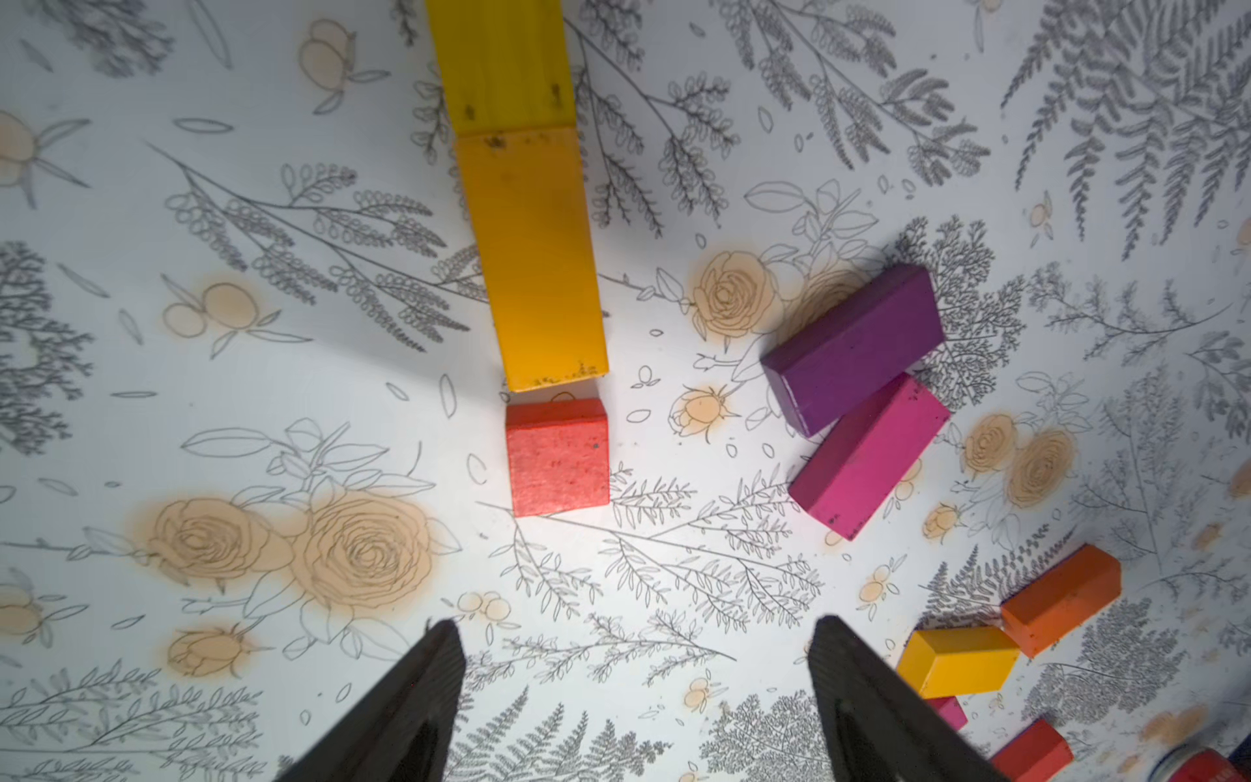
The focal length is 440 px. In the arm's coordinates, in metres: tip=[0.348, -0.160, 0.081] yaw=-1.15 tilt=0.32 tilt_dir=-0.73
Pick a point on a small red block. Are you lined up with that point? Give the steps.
Small red block: at (558, 455)
Going straight down, the gripper lands at: (587, 507)
Offset right in the image ≈ -0.007 m
Offset up in the image ≈ 0.018 m
Image right, in the arm's axes = (cos(yaw), sin(yaw)) = (cos(-1.15), sin(-1.15)) = (0.408, -0.913)
Image up, in the arm's axes = (-sin(yaw), cos(yaw)) = (0.913, 0.408)
Move = offset right × image right + offset up × image up = -0.007 × (0.408, -0.913) + 0.018 × (0.913, 0.408) = (0.014, 0.014) m
New position = tip + move = (0.348, -0.160) + (0.014, 0.014) = (0.362, -0.146) m
Distance to move = √(0.014² + 0.014²) = 0.01980 m
Lined up (within 0.02 m)? 0.01980 < 0.02, so yes
